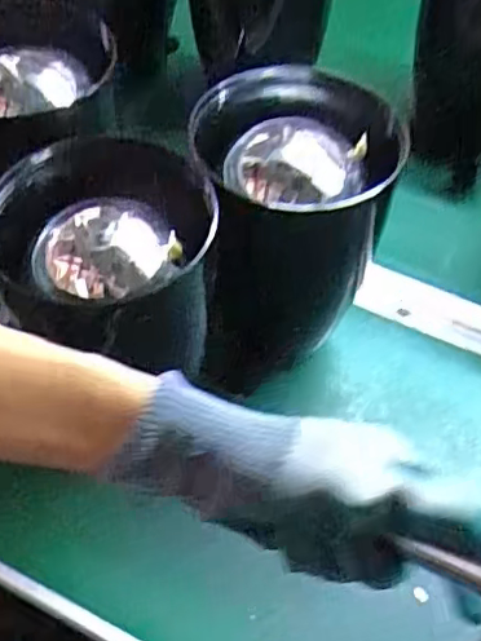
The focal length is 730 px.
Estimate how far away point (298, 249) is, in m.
0.45
